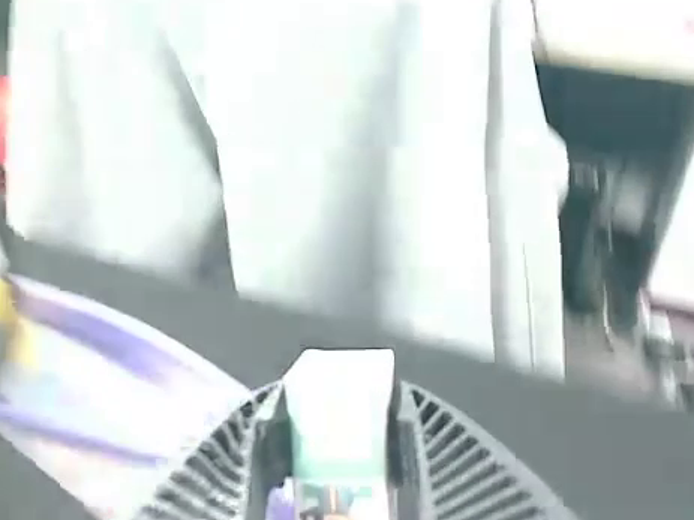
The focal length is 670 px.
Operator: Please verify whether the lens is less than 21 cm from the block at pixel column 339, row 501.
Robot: yep
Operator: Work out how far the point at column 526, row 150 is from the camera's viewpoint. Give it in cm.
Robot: 53.5
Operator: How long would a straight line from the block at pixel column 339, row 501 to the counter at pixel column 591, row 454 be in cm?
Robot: 31.3
